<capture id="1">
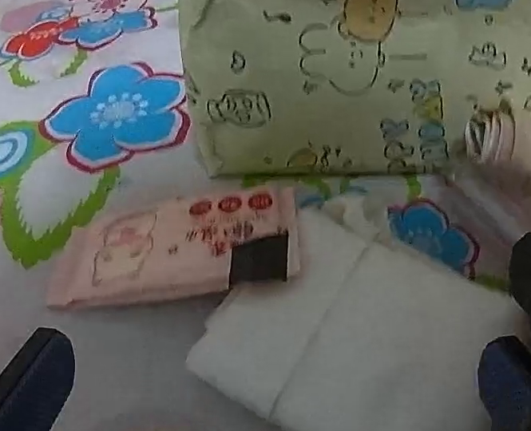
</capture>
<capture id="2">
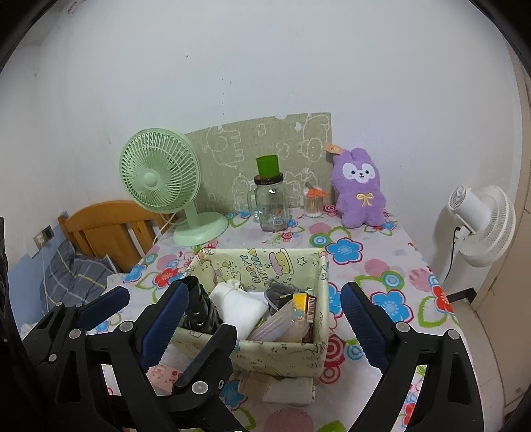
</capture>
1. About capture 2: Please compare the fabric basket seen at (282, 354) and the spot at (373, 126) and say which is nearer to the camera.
The fabric basket seen at (282, 354) is in front.
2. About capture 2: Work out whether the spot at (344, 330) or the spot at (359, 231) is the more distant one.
The spot at (359, 231).
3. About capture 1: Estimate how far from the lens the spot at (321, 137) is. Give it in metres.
Maybe 0.187 m.
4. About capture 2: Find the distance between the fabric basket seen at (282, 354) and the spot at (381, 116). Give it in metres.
I'd say 0.623 m.
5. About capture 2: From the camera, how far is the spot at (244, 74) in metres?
I'd say 0.453 m.
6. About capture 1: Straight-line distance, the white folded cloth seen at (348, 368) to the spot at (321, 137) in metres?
It's about 0.094 m.
